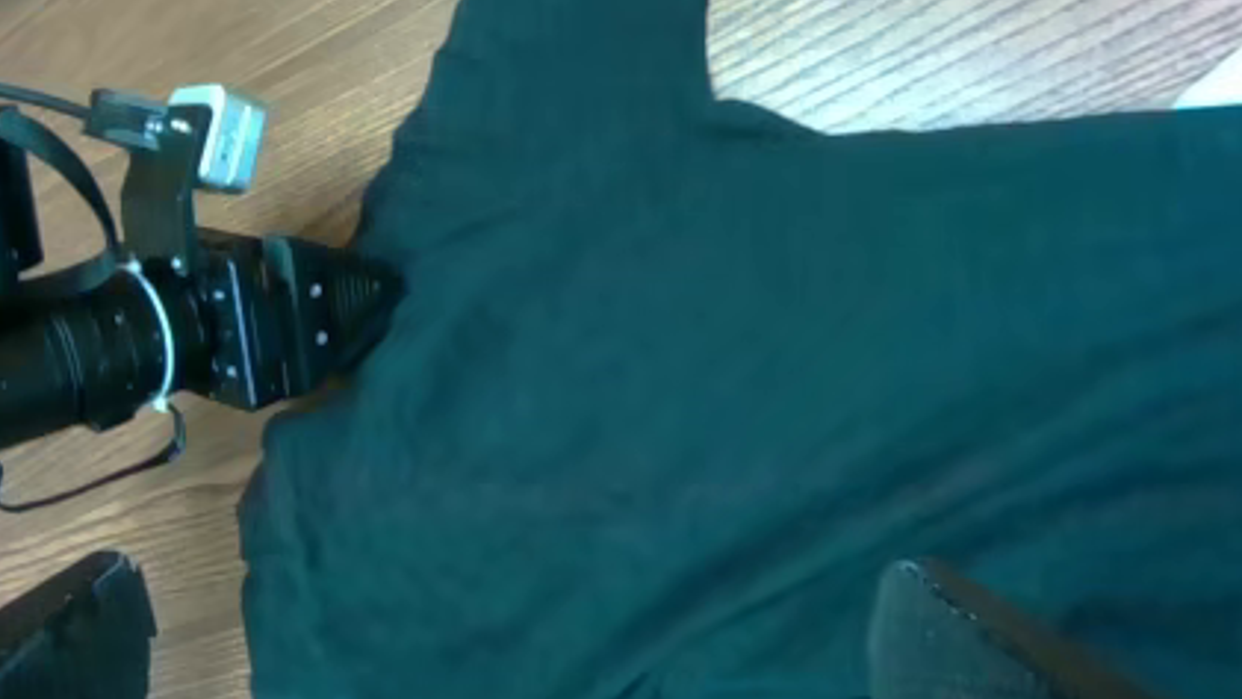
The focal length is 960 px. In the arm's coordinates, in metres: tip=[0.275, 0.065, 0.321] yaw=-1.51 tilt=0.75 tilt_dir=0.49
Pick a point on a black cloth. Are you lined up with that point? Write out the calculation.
Black cloth: at (1051, 352)
Spot straight below the gripper: (798, 519)
Offset right in the image ≈ 0.100 m
Offset up in the image ≈ 0.064 m
Image right, in the arm's axes = (cos(yaw), sin(yaw)) = (cos(-1.51), sin(-1.51)) = (0.061, -0.998)
Image up, in the arm's axes = (-sin(yaw), cos(yaw)) = (0.998, 0.061)
Move = offset right · image right + offset up · image up = 0.100 · (0.061, -0.998) + 0.064 · (0.998, 0.061) = (0.070, -0.096) m
Target = tip + move = (0.275, 0.065) + (0.070, -0.096) = (0.345, -0.031) m
Distance to move = √(0.070² + (-0.096)²) = 0.119 m
Lined up (within 0.02 m)? 0.119 ≥ 0.02, so no
